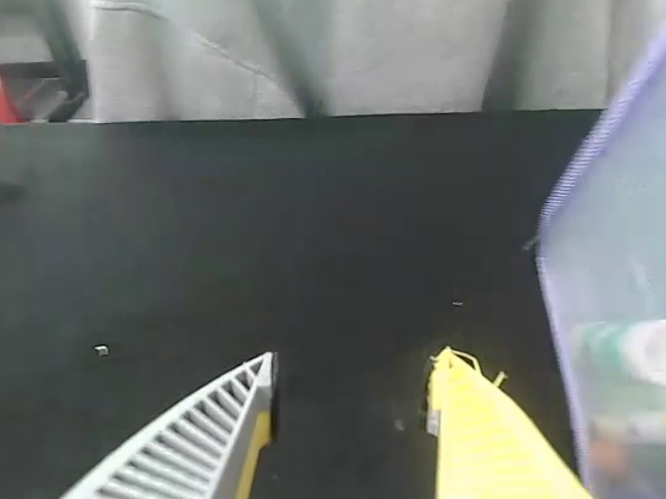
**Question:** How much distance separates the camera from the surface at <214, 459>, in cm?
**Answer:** Around 9.1cm

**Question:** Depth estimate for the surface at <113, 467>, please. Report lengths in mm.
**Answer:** Around 84mm

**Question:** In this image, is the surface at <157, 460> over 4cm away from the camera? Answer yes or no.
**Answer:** Yes

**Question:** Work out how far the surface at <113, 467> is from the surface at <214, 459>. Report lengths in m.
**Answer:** Around 0.016m

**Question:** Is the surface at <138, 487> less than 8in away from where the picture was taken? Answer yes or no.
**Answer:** Yes

